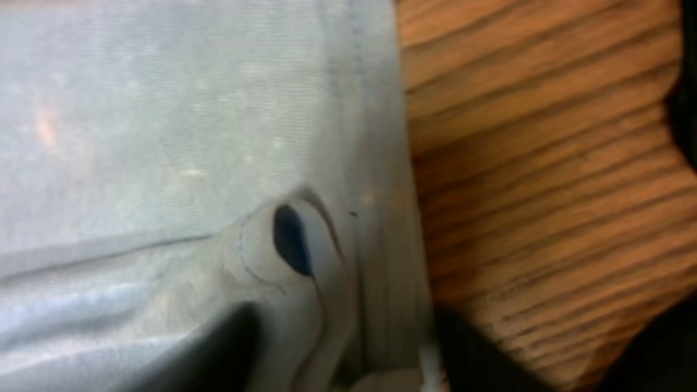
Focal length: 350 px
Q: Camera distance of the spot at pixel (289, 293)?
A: 9.9 cm
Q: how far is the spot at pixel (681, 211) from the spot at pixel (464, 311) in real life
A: 5.9 cm
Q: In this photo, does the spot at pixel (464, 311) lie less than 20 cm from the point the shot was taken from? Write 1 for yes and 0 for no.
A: 1
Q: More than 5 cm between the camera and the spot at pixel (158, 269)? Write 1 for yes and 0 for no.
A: 1
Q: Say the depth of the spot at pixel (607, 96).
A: 8.5 cm
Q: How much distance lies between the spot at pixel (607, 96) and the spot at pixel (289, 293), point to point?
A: 9.6 cm
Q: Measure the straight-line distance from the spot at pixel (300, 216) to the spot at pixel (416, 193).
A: 3.2 cm
